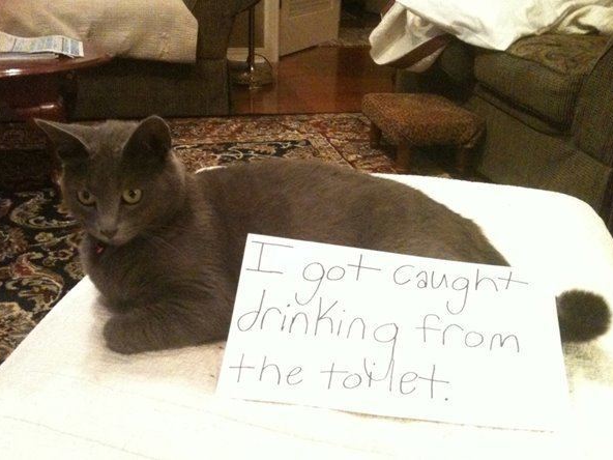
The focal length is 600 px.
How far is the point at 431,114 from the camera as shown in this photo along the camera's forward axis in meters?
2.18

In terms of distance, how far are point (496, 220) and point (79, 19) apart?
1948 millimetres

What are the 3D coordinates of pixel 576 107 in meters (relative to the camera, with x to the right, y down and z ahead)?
(0.77, -0.35, 1.72)

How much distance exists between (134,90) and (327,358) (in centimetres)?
221

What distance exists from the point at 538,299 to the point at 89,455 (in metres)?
0.51

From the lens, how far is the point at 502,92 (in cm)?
201

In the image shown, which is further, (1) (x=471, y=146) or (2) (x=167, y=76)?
(2) (x=167, y=76)

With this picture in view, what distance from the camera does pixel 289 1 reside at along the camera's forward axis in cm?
406

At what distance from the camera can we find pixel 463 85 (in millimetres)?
2358

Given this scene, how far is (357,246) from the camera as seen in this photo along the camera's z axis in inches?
32.4

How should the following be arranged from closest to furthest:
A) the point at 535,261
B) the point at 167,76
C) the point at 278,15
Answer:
the point at 535,261
the point at 167,76
the point at 278,15

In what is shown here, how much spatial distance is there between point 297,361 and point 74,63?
1439mm

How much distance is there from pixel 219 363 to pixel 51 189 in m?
1.57

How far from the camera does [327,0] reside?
4.42m

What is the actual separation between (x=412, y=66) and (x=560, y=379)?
1.91 m

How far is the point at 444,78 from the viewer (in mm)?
2511

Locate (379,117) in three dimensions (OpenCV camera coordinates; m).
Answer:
(0.28, -0.43, 2.29)

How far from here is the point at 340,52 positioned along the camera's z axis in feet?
13.8

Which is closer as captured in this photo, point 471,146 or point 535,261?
point 535,261

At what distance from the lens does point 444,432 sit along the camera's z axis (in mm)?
606

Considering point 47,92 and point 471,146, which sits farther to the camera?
point 471,146

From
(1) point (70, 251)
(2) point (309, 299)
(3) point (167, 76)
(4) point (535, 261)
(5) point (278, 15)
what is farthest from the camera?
(5) point (278, 15)

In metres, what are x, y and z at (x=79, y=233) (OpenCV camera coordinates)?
(-0.66, 0.01, 1.76)
